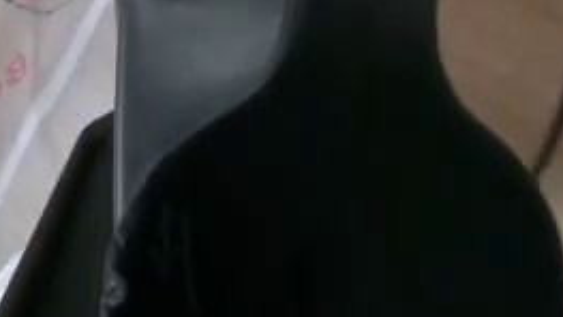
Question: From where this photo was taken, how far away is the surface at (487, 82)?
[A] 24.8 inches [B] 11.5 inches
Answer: [B] 11.5 inches

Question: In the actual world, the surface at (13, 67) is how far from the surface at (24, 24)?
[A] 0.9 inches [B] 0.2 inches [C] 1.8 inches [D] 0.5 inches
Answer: [A] 0.9 inches

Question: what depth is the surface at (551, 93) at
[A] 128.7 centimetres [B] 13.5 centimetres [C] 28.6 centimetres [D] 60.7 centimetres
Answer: [C] 28.6 centimetres

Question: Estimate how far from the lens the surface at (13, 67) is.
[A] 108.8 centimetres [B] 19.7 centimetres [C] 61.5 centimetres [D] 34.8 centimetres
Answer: [D] 34.8 centimetres

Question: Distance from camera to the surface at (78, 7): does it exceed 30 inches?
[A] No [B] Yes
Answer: [A] No

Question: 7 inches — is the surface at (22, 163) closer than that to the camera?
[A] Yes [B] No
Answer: [B] No

